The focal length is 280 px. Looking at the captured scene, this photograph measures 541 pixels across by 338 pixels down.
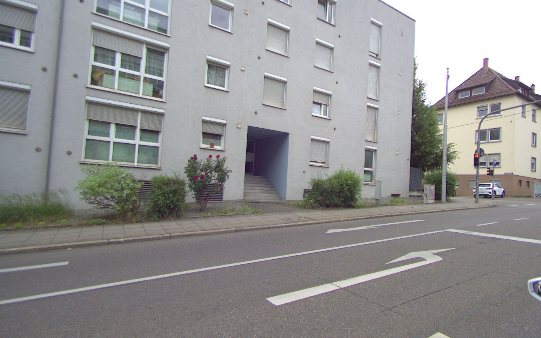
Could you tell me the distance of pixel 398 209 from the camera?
12.7 m

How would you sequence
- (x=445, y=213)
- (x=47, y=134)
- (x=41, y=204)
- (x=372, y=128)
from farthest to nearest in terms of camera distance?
(x=372, y=128) → (x=445, y=213) → (x=47, y=134) → (x=41, y=204)

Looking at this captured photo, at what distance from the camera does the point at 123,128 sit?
11.2m

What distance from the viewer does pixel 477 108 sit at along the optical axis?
121ft

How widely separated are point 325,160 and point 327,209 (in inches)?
189

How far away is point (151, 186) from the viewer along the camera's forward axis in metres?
9.18

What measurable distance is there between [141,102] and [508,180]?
3755 centimetres

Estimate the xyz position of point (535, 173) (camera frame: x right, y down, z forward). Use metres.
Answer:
(33.05, 0.36, 34.87)

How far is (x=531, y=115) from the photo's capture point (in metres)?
34.4

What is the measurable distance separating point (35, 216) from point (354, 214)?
10646 mm

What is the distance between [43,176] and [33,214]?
2.21 m

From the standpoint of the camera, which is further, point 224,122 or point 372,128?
point 372,128

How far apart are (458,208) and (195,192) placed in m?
13.0

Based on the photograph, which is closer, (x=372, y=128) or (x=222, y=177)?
(x=222, y=177)

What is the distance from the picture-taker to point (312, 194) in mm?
13225

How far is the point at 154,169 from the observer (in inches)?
455

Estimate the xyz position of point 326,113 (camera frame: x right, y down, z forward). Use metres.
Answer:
(3.24, -3.30, 16.61)

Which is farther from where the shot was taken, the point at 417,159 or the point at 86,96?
the point at 417,159

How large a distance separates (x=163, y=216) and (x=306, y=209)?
5.75m

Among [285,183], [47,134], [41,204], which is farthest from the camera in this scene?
[285,183]

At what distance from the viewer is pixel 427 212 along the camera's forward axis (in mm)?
12313

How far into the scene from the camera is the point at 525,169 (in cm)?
3307

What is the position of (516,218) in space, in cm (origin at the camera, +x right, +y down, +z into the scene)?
(908, 172, 1033)
